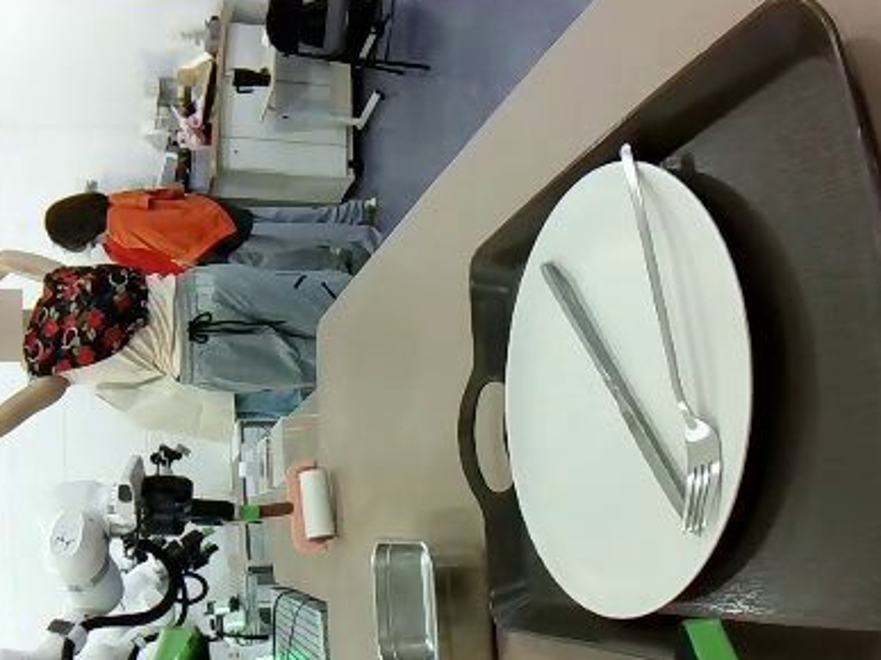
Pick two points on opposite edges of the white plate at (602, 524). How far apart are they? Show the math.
True size ≈ 23.2 cm
Opposite edges: (629, 199), (629, 615)
Size in the image = 615 − 199 = 416 px
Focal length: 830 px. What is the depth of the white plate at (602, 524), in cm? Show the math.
Depth = focal length × true size ÷ size in the image = 830 × 23.2 ÷ 416 = 46.3 cm
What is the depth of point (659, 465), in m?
0.430
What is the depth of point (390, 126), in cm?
373.7
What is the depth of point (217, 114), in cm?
397.7
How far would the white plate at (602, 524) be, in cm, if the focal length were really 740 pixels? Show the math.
Depth = focal length × true size ÷ size in the image = 740 × 23.2 ÷ 416 = 41.3 cm
